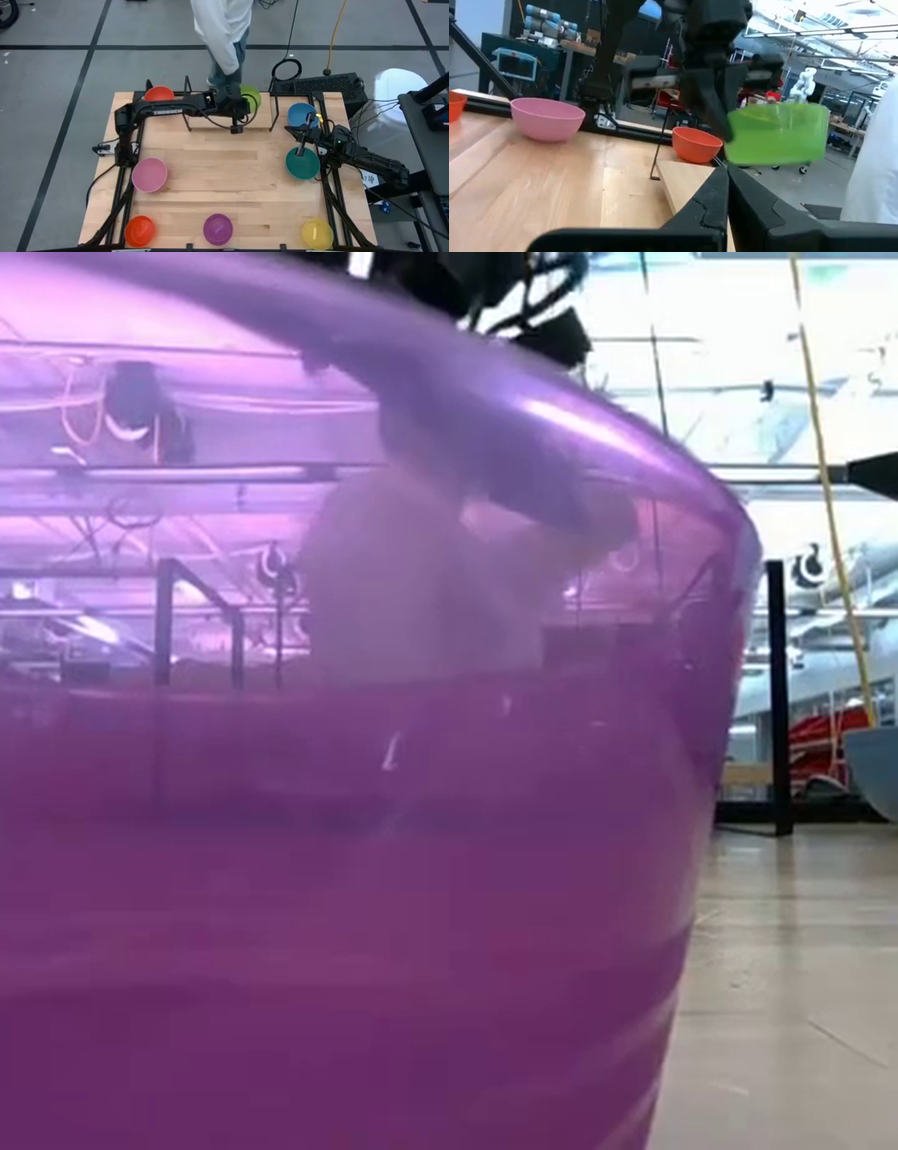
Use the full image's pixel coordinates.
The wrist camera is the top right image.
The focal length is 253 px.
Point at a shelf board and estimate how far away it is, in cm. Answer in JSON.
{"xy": [683, 182], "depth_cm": 46.9}
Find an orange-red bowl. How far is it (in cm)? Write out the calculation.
Position in the image: (698, 144)
Endpoints: (673, 138), (717, 153)
Size in pixels = sqrt((717 - 673)^2 + (153 - 138)^2) = 46 px
Actual size: about 12.8 cm
Distance = focal length * actual size / size in pixels = 253 * 12.8 / 46 = 70.4 cm
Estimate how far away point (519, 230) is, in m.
0.314
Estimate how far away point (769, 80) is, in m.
0.320
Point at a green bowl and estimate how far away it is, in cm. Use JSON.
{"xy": [777, 132], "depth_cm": 19.7}
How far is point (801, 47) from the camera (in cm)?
495.0
